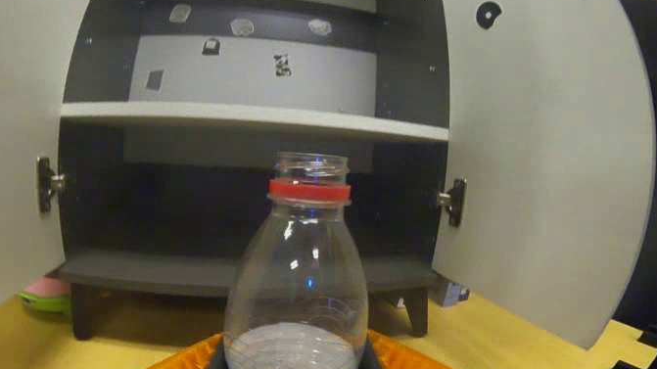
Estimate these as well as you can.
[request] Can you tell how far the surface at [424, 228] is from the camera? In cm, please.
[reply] around 42.9 cm
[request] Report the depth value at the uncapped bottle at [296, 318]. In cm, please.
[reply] around 9.5 cm
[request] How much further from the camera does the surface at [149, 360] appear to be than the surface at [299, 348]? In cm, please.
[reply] around 18.9 cm
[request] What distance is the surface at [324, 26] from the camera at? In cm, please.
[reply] around 58.2 cm
